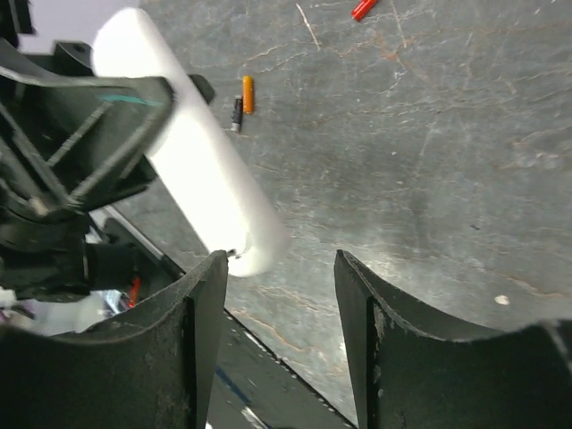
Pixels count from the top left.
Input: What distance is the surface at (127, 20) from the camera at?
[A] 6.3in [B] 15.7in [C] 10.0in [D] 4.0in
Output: [A]
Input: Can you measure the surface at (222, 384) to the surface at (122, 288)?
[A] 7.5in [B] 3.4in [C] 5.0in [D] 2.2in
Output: [A]
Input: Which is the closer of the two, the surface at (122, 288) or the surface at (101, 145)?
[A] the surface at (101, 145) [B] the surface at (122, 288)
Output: [A]
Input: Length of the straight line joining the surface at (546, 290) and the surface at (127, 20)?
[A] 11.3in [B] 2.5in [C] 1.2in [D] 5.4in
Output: [A]
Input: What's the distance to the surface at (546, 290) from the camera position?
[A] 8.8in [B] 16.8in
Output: [A]
